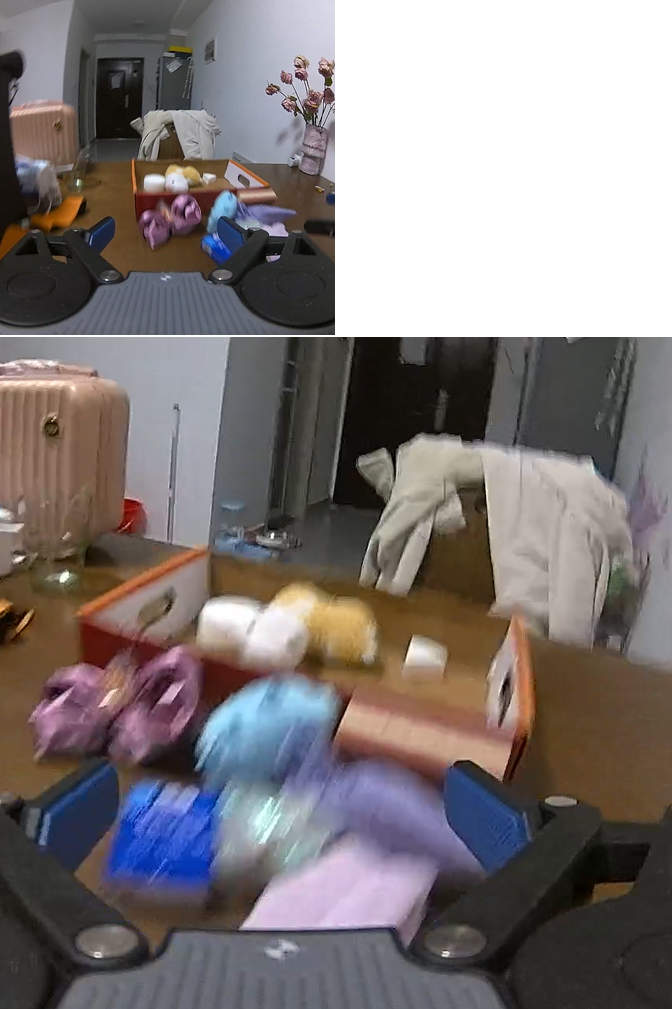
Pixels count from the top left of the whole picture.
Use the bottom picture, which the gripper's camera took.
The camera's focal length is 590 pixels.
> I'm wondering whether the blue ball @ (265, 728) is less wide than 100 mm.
yep
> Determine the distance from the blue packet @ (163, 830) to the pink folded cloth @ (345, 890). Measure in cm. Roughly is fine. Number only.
10
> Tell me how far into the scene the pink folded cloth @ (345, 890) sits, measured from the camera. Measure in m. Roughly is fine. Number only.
0.25
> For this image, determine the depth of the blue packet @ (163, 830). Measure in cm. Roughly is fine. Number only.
29
